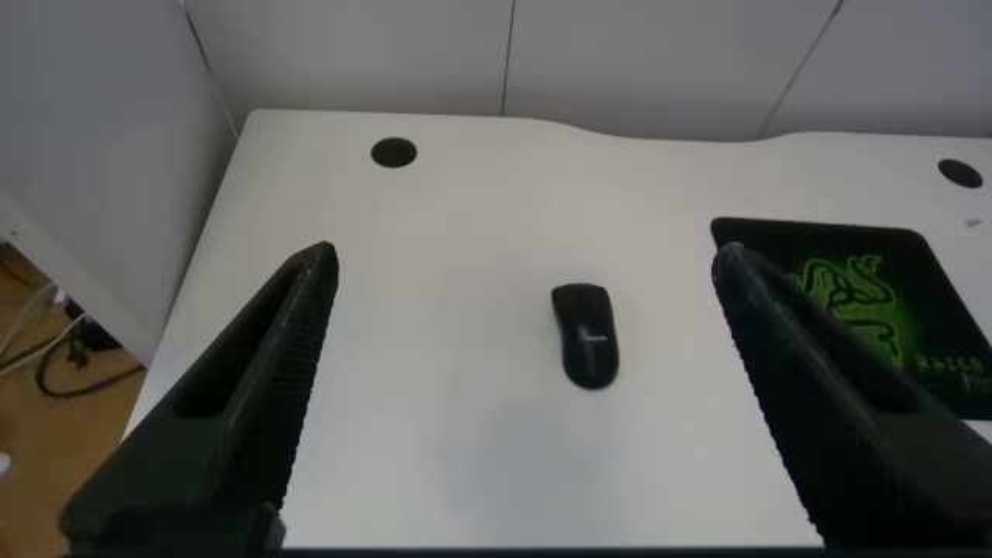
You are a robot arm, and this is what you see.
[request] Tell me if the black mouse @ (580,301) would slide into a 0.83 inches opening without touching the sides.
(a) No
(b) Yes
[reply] (a) No
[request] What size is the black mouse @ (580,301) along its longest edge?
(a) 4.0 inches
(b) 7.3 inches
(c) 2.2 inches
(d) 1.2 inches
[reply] (a) 4.0 inches
